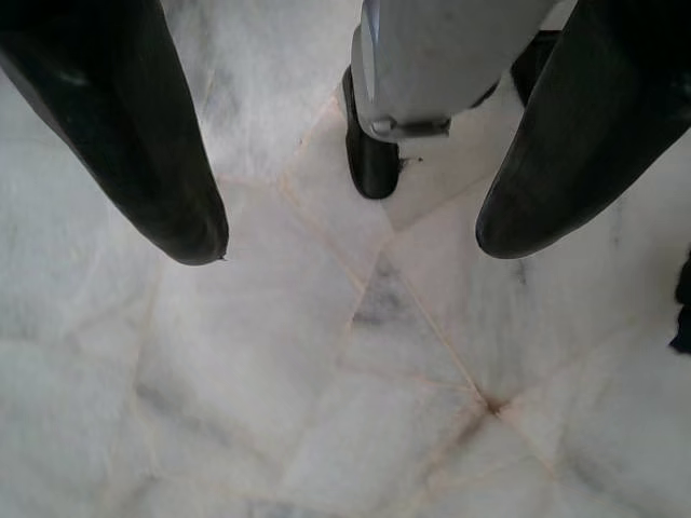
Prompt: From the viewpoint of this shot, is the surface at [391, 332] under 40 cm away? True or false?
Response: False.

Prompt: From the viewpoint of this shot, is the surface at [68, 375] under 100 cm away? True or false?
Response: True.

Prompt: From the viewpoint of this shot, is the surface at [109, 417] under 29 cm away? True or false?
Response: False.

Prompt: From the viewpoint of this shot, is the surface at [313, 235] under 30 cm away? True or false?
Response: False.

